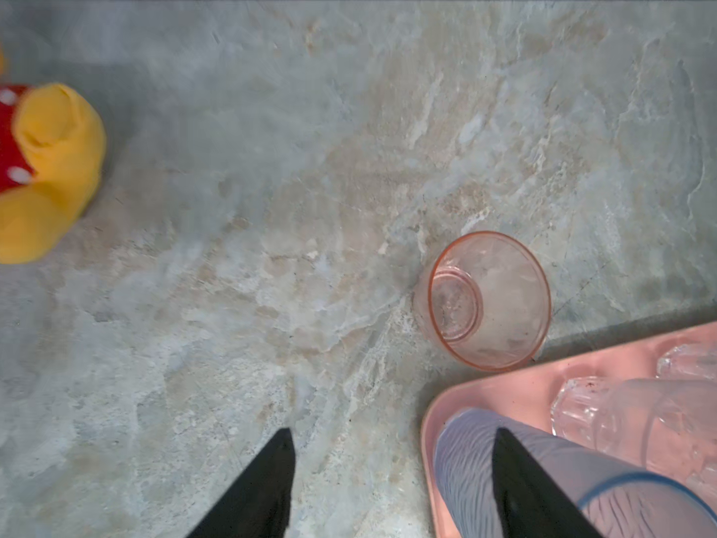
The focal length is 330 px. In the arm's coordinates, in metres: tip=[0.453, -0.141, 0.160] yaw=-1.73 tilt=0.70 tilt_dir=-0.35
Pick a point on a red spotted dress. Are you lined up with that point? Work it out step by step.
Red spotted dress: pixel (2, 153)
Spot straight below the gripper: (357, 376)
Offset right in the picture ≈ -0.195 m
Offset up in the picture ≈ 0.120 m
Picture right, in the arm's axes = (cos(yaw), sin(yaw)) = (cos(-1.73), sin(-1.73)) = (-0.159, -0.987)
Picture up, in the arm's axes = (-sin(yaw), cos(yaw)) = (0.987, -0.159)
Move = offset right × picture right + offset up × picture up = -0.195 × (-0.159, -0.987) + 0.120 × (0.987, -0.159) = (0.149, 0.173) m
Target = tip + move = (0.453, -0.141) + (0.149, 0.173) = (0.602, 0.032) m
Distance to move = √(0.149² + 0.173²) = 0.228 m
Lined up (within 0.02 m)? 0.228 ≥ 0.02, so no
